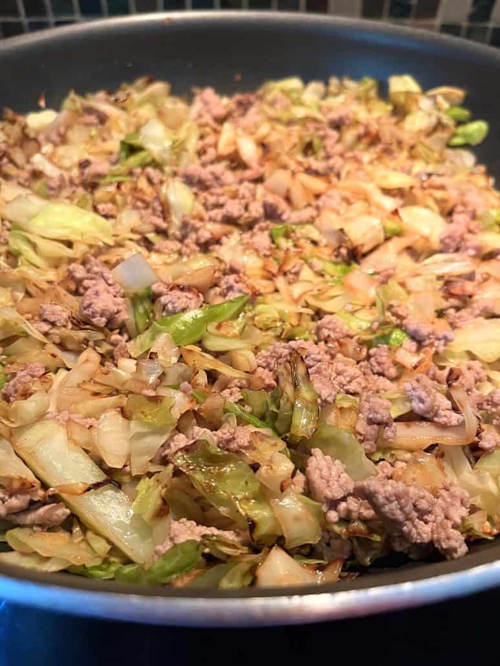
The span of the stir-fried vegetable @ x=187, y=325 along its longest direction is 5.0cm.
